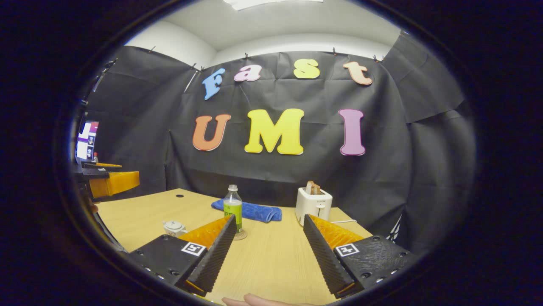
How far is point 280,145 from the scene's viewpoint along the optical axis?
77.2 centimetres

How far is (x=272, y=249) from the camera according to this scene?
33.6 centimetres

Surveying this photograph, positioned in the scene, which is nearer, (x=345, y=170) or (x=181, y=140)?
(x=345, y=170)

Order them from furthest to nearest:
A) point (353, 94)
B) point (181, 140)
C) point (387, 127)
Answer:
point (181, 140) > point (353, 94) > point (387, 127)

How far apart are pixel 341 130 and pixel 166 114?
1443mm

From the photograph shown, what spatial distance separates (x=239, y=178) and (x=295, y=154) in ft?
1.211

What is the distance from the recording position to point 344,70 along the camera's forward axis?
0.730 metres

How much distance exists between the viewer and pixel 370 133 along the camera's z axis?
2.031 ft

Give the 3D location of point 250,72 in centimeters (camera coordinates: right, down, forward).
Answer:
(-19.3, -81.1, 94.4)

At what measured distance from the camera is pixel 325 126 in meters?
0.715

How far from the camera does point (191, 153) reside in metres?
0.925

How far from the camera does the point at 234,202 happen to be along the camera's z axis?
388 millimetres

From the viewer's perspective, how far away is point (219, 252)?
7.5 centimetres

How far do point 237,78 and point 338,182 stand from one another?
1.172m

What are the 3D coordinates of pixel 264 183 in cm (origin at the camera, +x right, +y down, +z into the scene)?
(-5.5, 17.6, 77.0)

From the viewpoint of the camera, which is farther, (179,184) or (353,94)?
(179,184)

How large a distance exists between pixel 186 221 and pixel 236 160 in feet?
1.654

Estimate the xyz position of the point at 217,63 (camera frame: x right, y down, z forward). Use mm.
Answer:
(-673, -1272, 1173)

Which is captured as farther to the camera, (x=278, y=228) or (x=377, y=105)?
(x=377, y=105)

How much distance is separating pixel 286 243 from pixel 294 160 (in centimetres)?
49.0

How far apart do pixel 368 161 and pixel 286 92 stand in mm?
714

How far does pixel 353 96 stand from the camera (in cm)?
68.5

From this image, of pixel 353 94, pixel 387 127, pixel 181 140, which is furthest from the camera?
pixel 181 140
